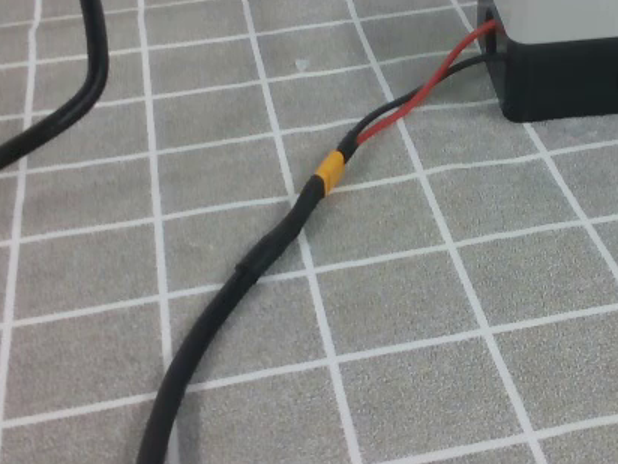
what is distance of pixel (482, 183) to the camera -> 33.0 cm.
From the camera, how far is pixel (423, 395)? -> 26.4 cm.
How far from the camera would you say pixel (483, 286) is? -> 29.3 cm.
So how far away from us is pixel (113, 225) in this picture? -> 33.1 cm.
Is pixel (420, 248) in excess of 50 cm from the lens? Answer yes or no. -> No.
